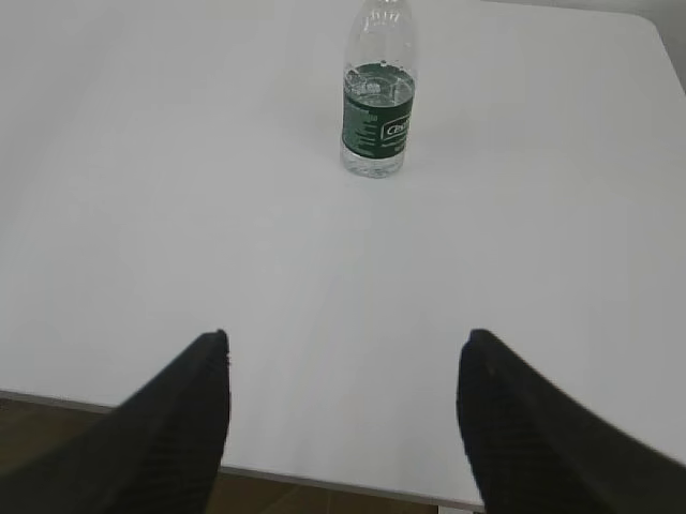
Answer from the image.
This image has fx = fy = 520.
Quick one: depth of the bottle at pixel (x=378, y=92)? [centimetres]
40.7
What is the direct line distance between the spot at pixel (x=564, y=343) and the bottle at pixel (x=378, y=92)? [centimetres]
23.0
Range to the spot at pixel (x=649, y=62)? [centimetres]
59.7
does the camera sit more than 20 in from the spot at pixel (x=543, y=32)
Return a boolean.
True
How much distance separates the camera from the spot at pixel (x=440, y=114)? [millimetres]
532
